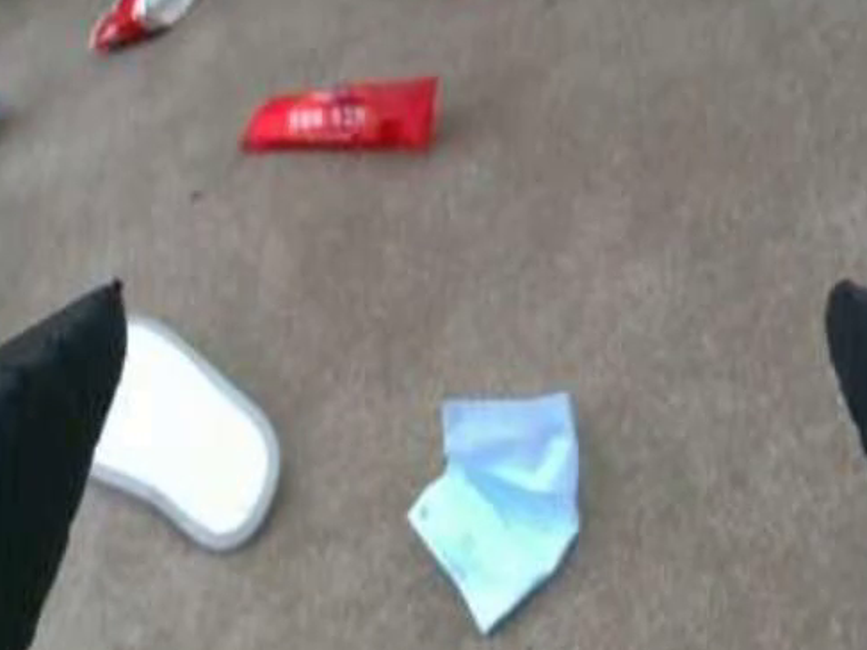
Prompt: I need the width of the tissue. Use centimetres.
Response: 11.0 centimetres.

